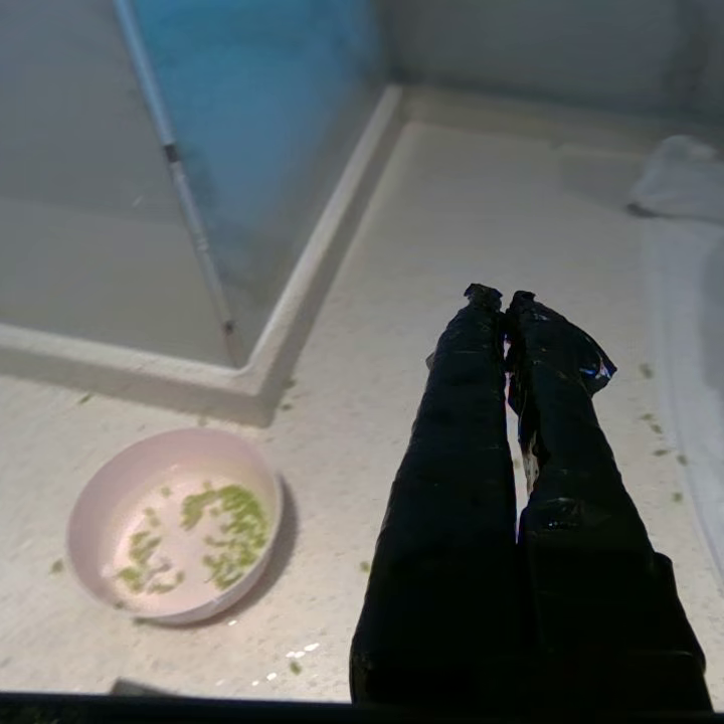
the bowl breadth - 12.1 centimeters
